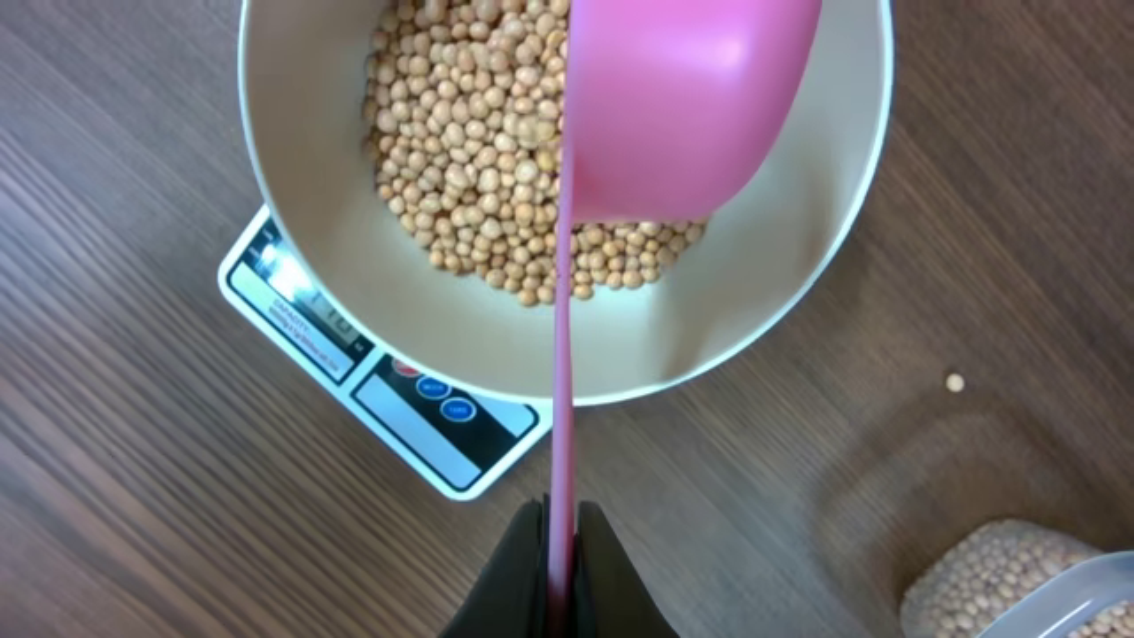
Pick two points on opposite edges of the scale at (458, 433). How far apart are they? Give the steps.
Real size ≈ 15.3 cm
Edge pixels: (226, 258), (512, 463)
Apparent size = √((512 − 226)² + (463 − 258)²) = 352 px
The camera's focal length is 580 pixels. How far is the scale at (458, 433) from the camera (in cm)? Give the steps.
Distance = focal length × real size ÷ apparent size = 580 × 15.3 ÷ 352 = 25.2 cm
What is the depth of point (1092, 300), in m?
0.249
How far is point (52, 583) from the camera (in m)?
0.292
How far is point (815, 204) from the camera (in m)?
0.161
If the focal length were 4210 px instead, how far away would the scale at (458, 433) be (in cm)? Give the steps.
Distance = focal length × real size ÷ apparent size = 4210 × 15.3 ÷ 352 = 183.0 cm
